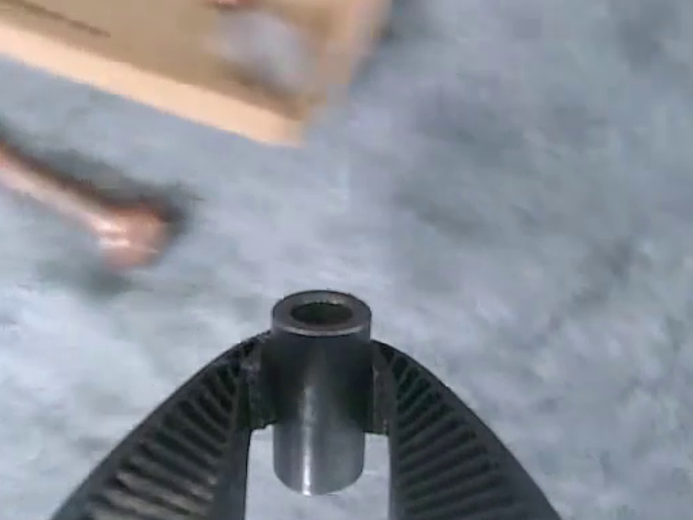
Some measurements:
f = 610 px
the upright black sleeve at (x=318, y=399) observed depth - 11.5 cm
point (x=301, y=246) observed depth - 16.7 cm
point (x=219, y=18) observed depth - 15.1 cm
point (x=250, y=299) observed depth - 17.1 cm
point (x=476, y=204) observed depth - 16.3 cm
